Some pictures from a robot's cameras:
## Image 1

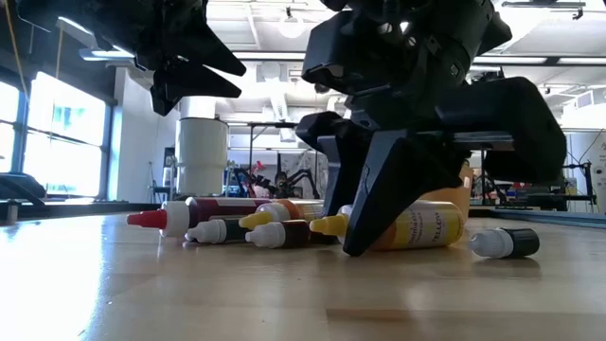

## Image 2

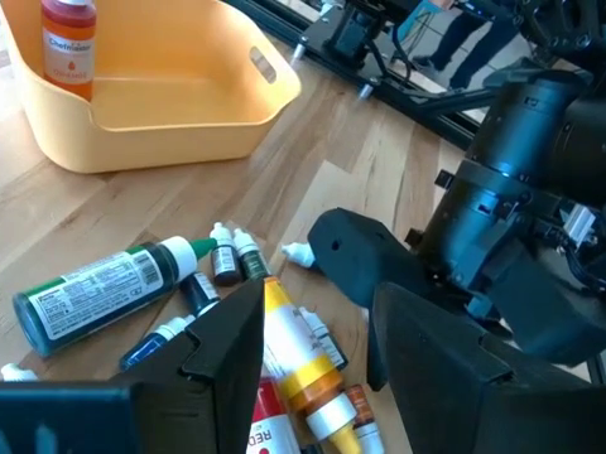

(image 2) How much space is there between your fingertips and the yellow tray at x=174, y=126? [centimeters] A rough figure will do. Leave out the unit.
23
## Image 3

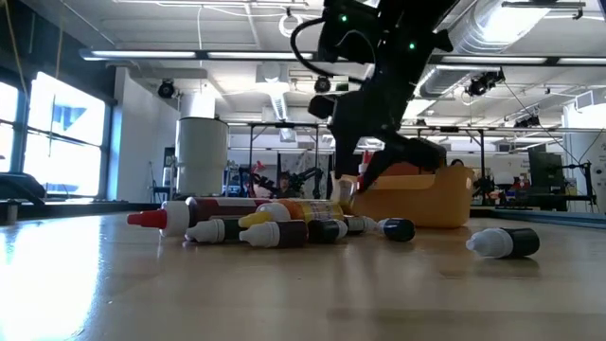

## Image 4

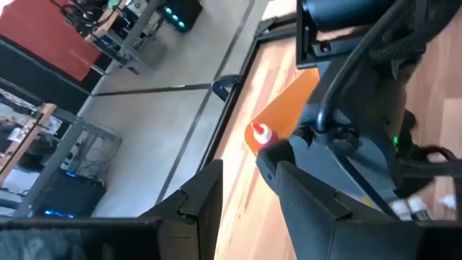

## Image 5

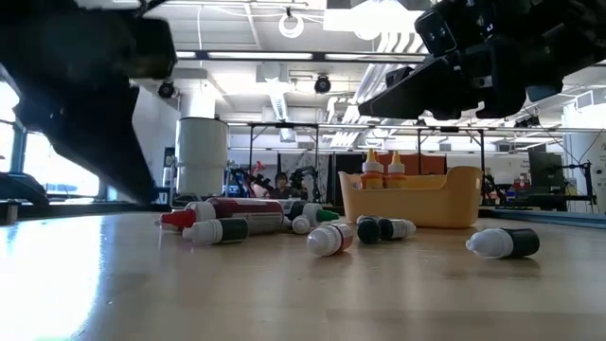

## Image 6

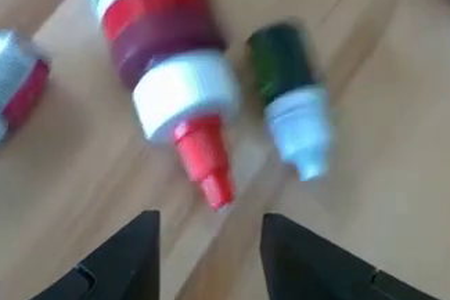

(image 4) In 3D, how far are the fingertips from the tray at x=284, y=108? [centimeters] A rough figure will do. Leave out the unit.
33
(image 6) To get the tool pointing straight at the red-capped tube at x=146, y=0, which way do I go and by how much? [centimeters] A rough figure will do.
left: 2 and up: 5
